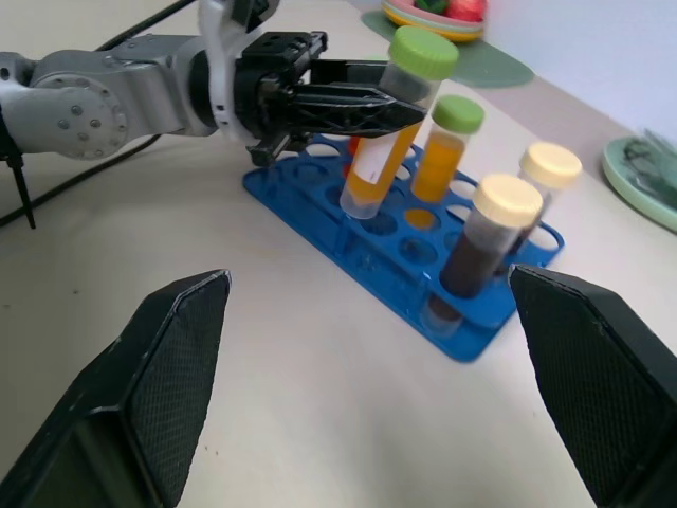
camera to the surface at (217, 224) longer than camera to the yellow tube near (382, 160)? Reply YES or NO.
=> YES
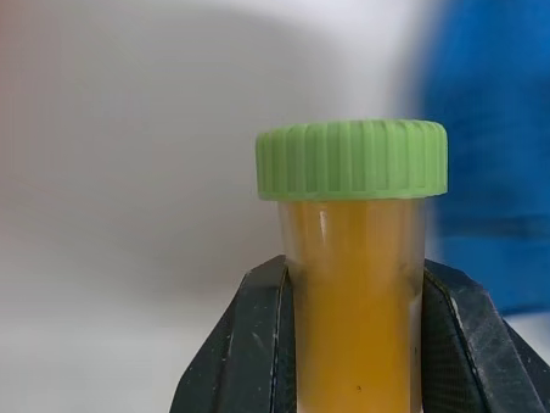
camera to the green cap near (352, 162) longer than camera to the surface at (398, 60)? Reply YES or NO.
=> NO
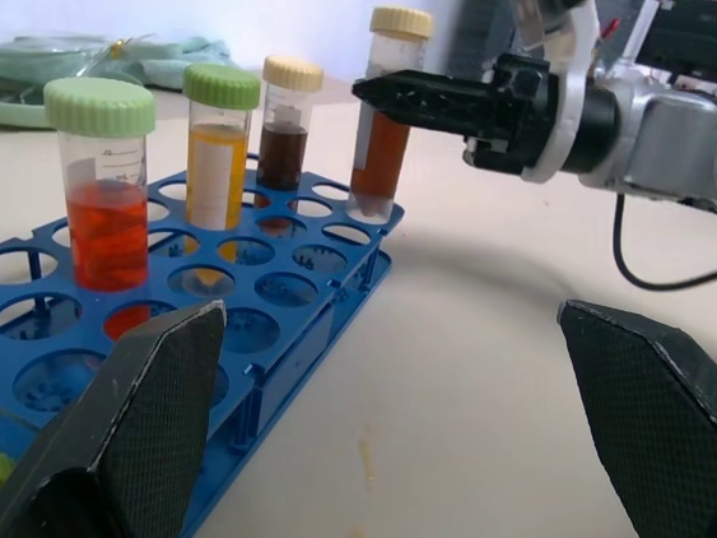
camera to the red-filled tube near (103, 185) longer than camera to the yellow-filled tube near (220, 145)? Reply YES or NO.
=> NO
